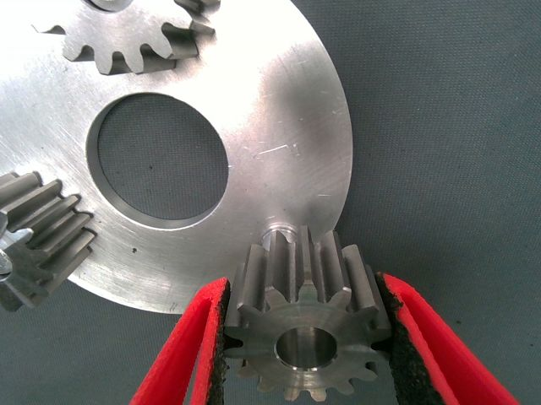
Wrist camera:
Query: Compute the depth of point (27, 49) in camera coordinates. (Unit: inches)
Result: 4.0
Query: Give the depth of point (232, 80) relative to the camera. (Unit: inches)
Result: 4.0
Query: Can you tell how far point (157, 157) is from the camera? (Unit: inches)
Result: 4.8
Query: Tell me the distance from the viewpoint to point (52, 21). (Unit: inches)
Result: 2.9
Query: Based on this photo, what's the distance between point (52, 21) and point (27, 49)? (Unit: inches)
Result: 1.5
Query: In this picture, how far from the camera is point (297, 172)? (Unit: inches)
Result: 4.5
